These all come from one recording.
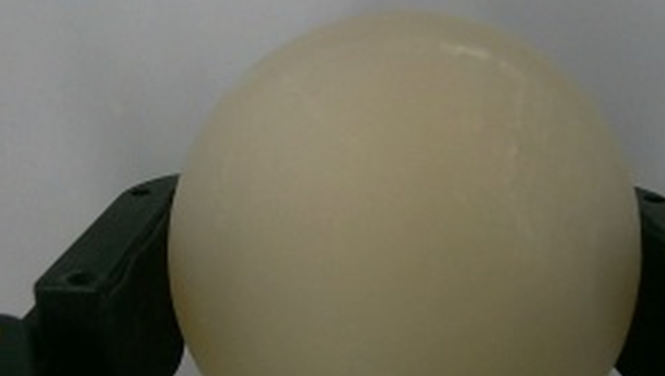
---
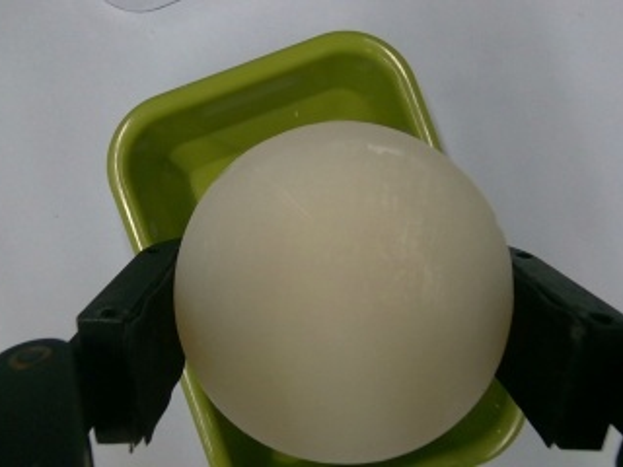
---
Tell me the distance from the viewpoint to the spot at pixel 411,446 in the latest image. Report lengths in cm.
Approx. 7.6 centimeters.
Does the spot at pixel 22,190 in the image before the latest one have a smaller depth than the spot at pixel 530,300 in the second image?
No.
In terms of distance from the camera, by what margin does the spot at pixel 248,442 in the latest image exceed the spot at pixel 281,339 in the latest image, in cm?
Approx. 5.5 centimeters.
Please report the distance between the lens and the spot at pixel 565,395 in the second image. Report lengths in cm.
Approx. 7.1 centimeters.
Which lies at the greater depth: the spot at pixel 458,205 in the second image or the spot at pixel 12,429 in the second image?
The spot at pixel 458,205 in the second image.
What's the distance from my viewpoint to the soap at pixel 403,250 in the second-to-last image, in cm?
Approx. 7.0 centimeters.
